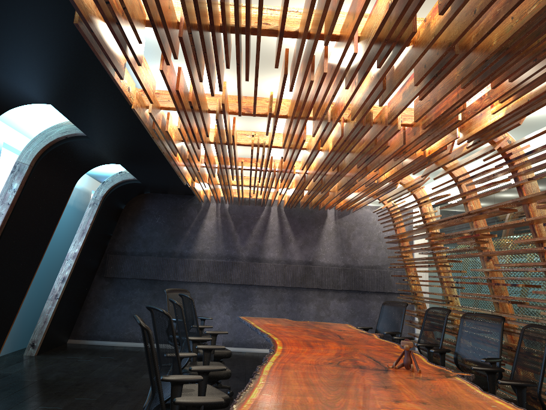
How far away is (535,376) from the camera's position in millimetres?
4597

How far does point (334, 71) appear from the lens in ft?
11.7

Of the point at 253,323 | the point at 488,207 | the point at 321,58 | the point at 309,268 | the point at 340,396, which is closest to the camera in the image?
the point at 340,396

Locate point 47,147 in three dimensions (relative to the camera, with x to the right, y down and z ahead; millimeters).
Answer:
(-2815, -722, 6570)

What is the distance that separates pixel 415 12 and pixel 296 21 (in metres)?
0.95

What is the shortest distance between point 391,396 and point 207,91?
3878 mm

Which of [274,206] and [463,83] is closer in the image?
[463,83]

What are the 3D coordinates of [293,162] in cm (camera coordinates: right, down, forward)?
(26, -54, 676)

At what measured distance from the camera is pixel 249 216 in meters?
11.5

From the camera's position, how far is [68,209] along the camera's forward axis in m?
11.5

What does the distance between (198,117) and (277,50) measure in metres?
1.91

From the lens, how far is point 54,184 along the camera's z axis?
290 inches

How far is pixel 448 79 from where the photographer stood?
3.84m

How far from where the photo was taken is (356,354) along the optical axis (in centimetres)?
545

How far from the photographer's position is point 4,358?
897 centimetres

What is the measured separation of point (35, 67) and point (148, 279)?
752 cm

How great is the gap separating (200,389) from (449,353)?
719cm

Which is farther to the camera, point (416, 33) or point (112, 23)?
point (416, 33)

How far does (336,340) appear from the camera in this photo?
257 inches

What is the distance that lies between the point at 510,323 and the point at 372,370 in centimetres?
223

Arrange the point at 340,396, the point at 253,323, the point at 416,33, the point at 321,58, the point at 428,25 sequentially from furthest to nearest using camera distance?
the point at 253,323, the point at 321,58, the point at 340,396, the point at 416,33, the point at 428,25

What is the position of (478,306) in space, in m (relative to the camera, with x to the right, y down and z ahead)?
(3.39, 1.65, 8.98)

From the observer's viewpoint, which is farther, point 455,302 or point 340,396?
point 455,302
